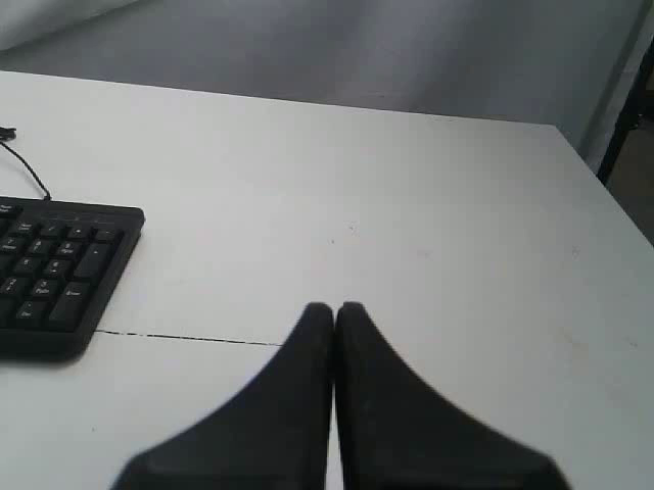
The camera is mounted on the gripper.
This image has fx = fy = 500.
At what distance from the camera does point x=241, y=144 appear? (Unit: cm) 55.3
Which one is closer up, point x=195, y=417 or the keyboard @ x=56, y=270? point x=195, y=417
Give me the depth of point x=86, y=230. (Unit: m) 0.373
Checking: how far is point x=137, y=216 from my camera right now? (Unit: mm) 397
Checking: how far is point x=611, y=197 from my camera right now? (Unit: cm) 53.6
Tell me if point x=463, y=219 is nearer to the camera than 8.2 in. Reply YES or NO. NO
